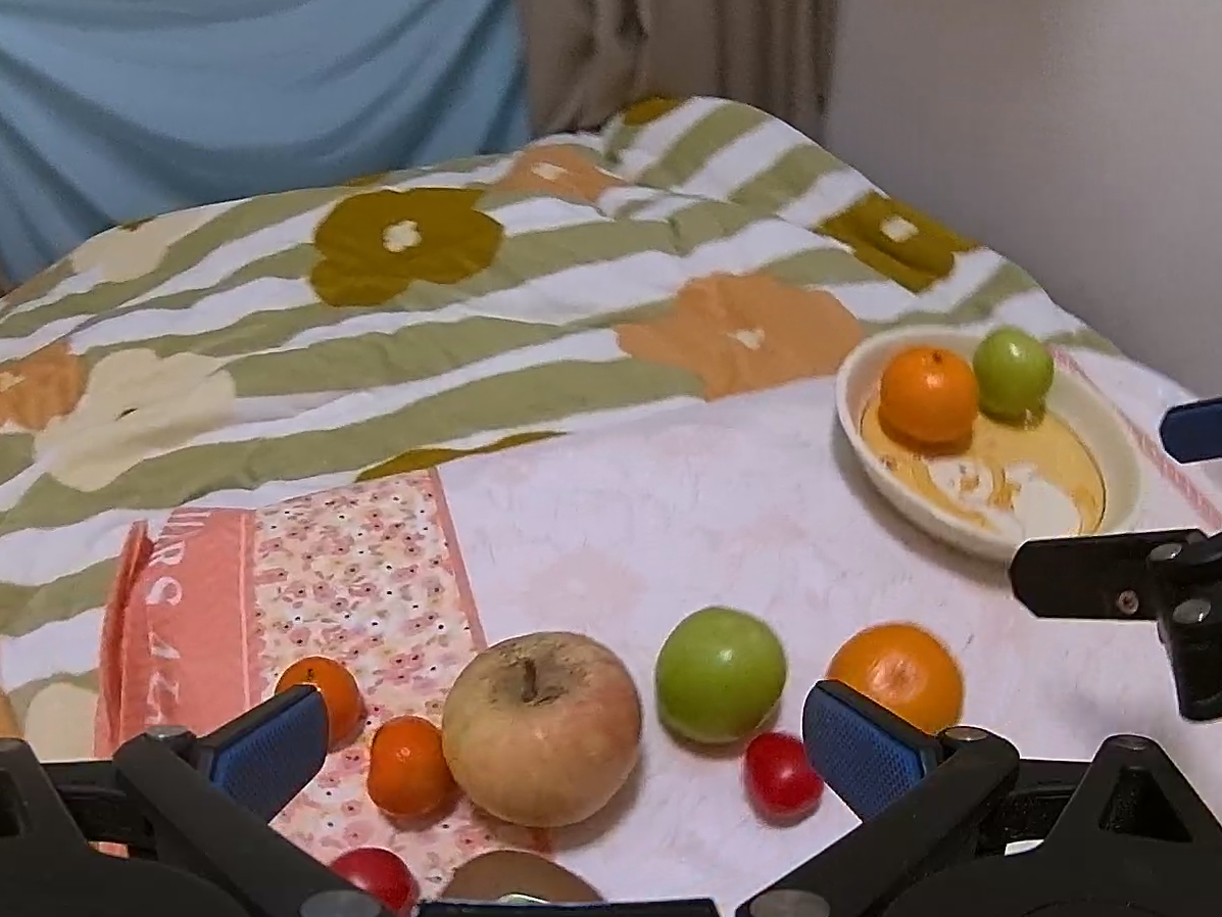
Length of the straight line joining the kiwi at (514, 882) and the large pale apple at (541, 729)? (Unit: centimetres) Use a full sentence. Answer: The distance separating the kiwi and the large pale apple at (541, 729) is roughly 5.3 cm.
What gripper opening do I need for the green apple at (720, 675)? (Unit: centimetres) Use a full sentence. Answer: The estimated width of the green apple at (720, 675) is 5.1 cm.
